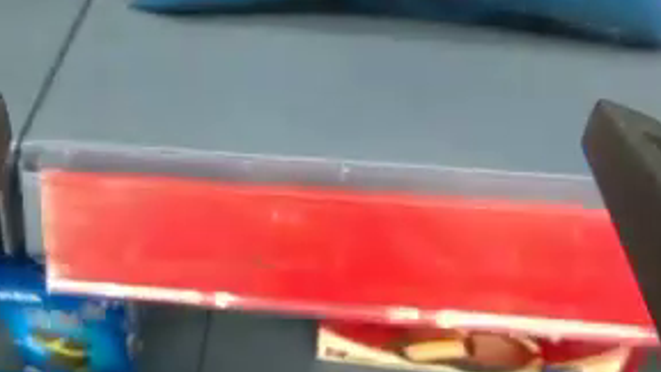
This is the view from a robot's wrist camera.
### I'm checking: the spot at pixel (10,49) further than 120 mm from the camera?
yep

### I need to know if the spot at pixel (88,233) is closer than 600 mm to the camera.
yep

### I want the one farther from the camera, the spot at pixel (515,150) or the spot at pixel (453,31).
the spot at pixel (453,31)

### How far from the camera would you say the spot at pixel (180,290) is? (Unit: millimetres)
about 254 mm

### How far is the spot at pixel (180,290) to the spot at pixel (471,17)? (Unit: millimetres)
about 150 mm

